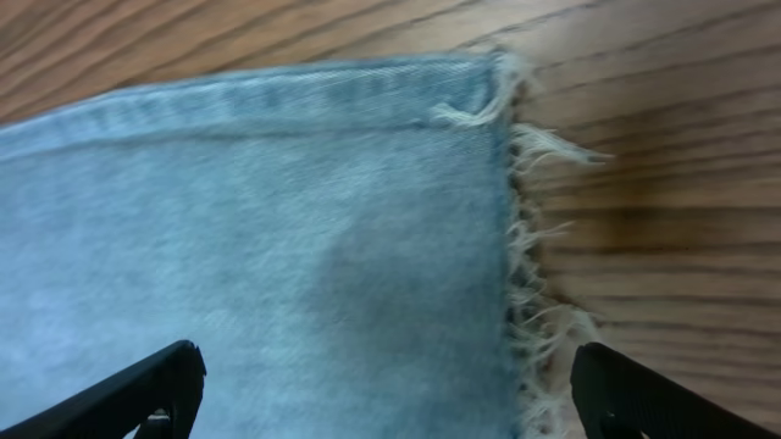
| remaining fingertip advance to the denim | 6.7 centimeters |
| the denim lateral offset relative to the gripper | left by 5.2 centimeters |
